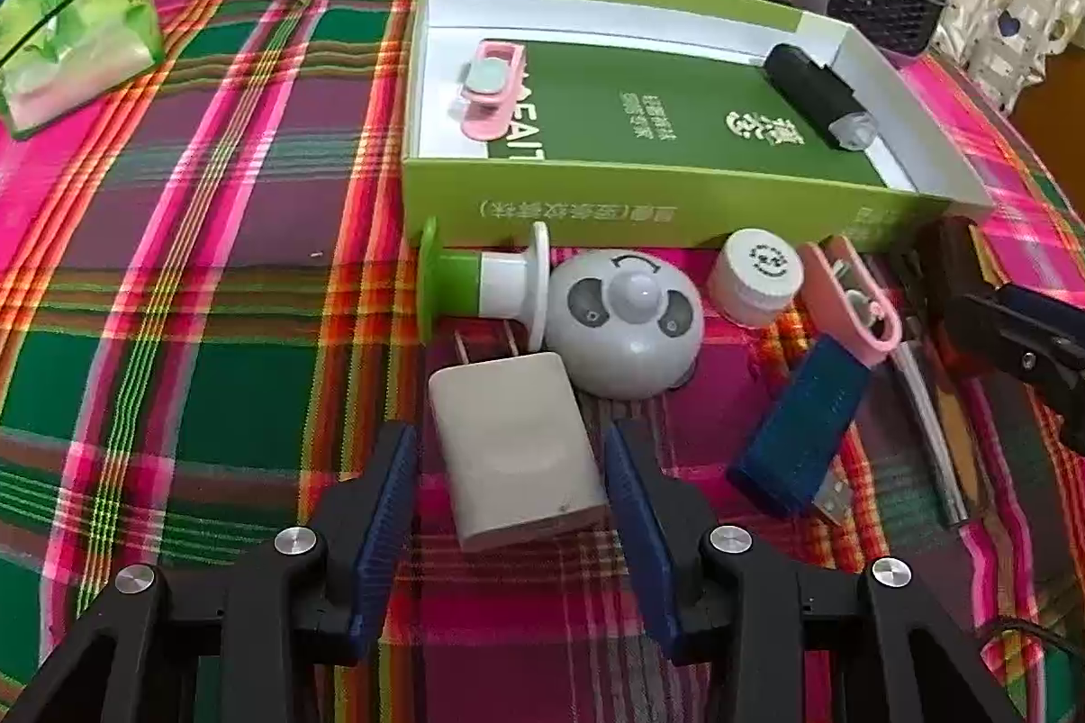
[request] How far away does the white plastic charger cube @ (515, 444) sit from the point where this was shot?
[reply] 115 millimetres
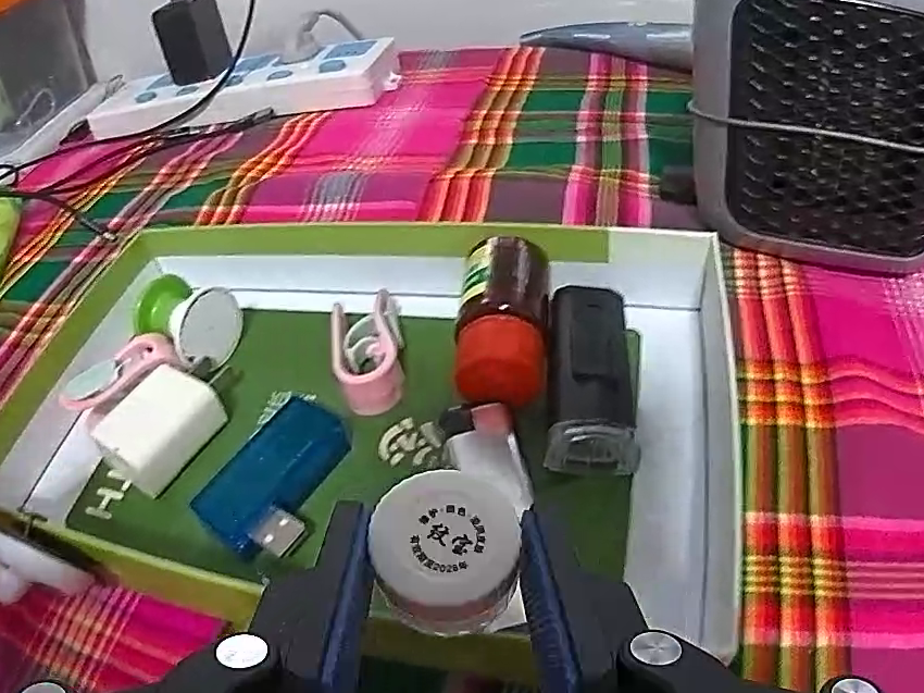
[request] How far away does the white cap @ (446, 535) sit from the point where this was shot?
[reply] 111 millimetres
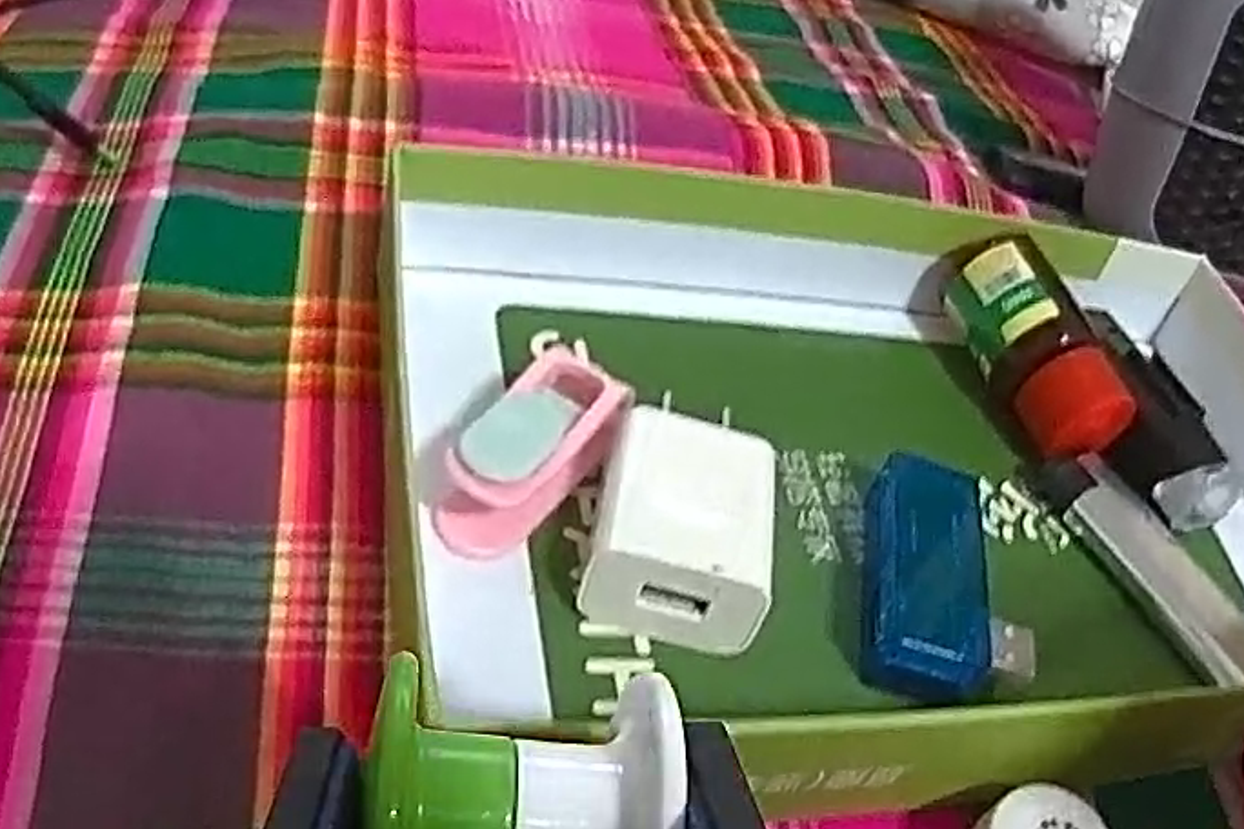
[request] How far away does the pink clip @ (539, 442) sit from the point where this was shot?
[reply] 201 millimetres
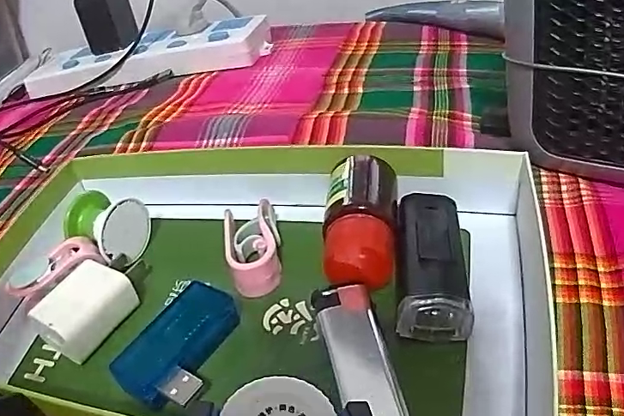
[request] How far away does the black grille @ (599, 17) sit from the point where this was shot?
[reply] 175 millimetres
